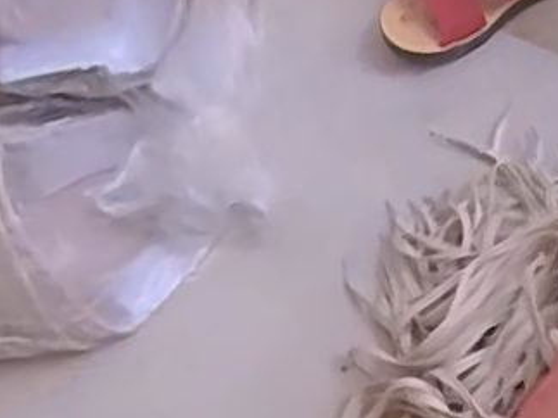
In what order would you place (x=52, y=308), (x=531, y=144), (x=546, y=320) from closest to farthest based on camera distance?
(x=546, y=320)
(x=52, y=308)
(x=531, y=144)

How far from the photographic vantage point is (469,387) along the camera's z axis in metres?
0.650

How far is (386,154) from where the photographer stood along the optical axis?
0.810m

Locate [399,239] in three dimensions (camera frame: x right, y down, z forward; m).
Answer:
(0.092, 0.023, 0.744)

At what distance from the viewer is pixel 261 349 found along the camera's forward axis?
75.1 centimetres

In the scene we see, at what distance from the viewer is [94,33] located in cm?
72.5

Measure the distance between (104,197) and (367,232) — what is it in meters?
0.202

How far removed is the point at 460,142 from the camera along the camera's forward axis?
794 millimetres

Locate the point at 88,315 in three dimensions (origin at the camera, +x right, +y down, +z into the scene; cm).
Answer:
(-13.7, 7.7, 74.2)

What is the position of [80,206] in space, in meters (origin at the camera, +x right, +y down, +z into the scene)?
(-0.148, -0.002, 0.761)

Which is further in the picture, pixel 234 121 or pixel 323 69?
pixel 323 69

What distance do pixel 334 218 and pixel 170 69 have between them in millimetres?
175

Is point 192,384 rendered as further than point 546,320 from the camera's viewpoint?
Yes

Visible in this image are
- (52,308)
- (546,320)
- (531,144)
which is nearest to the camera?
(546,320)

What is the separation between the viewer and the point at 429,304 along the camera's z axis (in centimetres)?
69.0

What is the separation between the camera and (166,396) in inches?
29.13

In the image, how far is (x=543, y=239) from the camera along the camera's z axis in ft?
2.177

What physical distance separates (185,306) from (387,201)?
17.9 cm

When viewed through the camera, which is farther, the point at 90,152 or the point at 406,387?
the point at 90,152

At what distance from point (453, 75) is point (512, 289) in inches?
9.21

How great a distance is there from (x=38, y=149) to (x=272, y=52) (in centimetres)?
22.7

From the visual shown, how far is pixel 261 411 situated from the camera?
723mm
